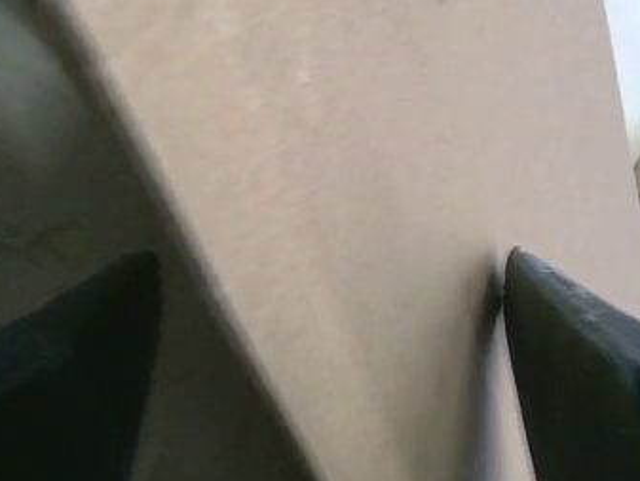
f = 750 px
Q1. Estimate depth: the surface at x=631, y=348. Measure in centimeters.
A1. The distance from the camera to the surface at x=631, y=348 is 9.5 cm.

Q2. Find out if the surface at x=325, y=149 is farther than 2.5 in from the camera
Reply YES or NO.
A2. YES

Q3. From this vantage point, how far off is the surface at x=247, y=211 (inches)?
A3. The camera is separated from the surface at x=247, y=211 by 3.1 in.

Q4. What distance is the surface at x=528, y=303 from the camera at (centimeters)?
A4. The distance between the lens and the surface at x=528, y=303 is 13.2 cm.

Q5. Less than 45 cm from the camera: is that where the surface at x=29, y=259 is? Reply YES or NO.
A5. YES

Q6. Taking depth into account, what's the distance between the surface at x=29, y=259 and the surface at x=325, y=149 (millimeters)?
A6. The segment joining the surface at x=29, y=259 and the surface at x=325, y=149 has a length of 124 mm.

